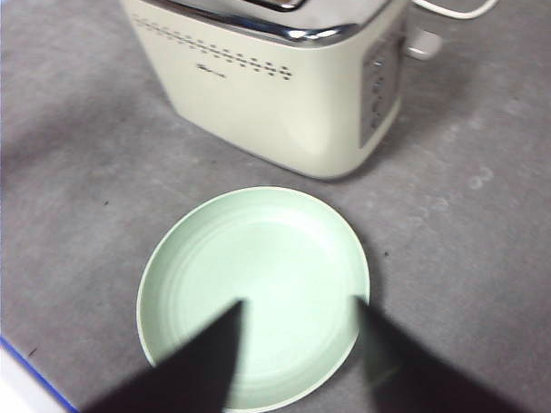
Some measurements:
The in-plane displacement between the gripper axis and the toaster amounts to 7 millimeters to the left and 55 millimeters up.
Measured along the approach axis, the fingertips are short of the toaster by 217 millimeters.
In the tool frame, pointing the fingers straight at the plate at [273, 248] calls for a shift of 23 millimeters to the left and 101 millimeters down.
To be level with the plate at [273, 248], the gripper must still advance 245 millimeters.
